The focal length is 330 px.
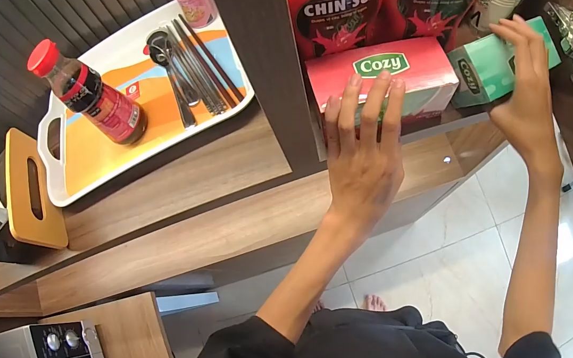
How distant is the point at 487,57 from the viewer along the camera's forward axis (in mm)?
281

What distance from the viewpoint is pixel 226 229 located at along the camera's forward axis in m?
0.822

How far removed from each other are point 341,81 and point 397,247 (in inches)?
51.16

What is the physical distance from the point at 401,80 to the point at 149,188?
1.063ft

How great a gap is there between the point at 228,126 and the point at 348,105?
16.9 centimetres

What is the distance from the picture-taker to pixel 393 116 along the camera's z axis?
287 millimetres

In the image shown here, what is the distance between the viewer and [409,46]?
31.1 cm

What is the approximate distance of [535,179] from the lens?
26.6cm

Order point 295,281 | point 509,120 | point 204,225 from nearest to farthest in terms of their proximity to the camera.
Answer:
point 509,120 < point 295,281 < point 204,225

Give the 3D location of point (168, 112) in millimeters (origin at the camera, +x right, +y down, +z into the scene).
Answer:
(-164, -91, 421)

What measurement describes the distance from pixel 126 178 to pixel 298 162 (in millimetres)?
239

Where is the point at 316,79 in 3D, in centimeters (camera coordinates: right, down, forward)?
(2.8, -9.9, 31.3)

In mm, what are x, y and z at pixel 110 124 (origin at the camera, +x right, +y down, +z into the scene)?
(-219, -69, 357)

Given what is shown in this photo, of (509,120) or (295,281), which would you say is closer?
(509,120)

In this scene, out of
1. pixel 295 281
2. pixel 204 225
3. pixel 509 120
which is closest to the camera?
pixel 509 120

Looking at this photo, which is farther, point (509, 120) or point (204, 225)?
point (204, 225)

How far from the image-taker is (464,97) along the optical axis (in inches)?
12.84

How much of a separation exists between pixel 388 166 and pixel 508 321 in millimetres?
257

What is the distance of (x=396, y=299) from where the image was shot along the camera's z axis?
1.391 meters

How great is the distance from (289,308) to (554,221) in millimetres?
325

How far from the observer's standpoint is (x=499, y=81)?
284mm

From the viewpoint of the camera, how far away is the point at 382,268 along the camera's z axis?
1.409 metres
